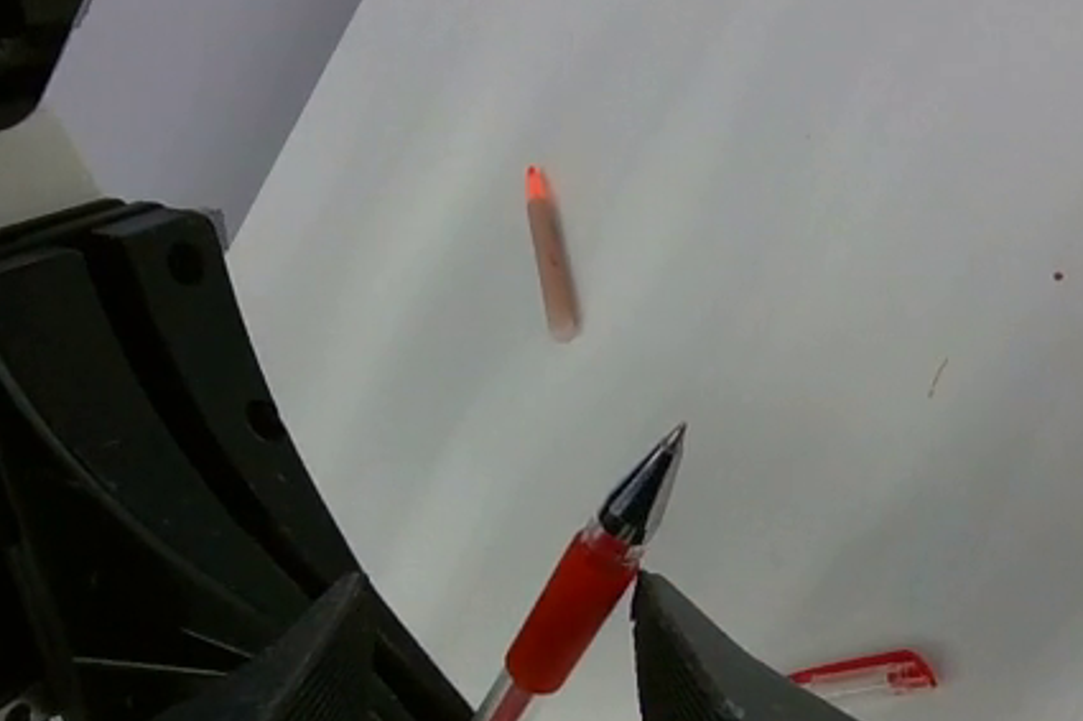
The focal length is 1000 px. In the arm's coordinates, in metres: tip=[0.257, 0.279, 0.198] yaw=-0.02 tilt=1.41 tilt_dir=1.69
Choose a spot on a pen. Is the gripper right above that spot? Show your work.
Pen: pixel (589, 579)
Spot straight below the gripper: (521, 607)
Error right in the picture: about 0.016 m
Error up in the picture: about -0.001 m
Picture right, in the arm's axes = (cos(yaw), sin(yaw)) = (cos(-0.02), sin(-0.02)) = (1.000, -0.020)
Picture up, in the arm's axes = (-sin(yaw), cos(yaw)) = (0.020, 1.000)
Move = error right * picture right + error up * picture up = 0.016 * (1.000, -0.020) + (-0.001) * (0.020, 1.000) = (0.016, -0.001) m
Target = tip + move = (0.257, 0.279) + (0.016, -0.001) = (0.273, 0.278) m
Distance to move = sqrt(0.016^2 + (-0.001)^2) = 0.016 m
Lined up (within 0.02 m)? 0.016 < 0.02, so yes
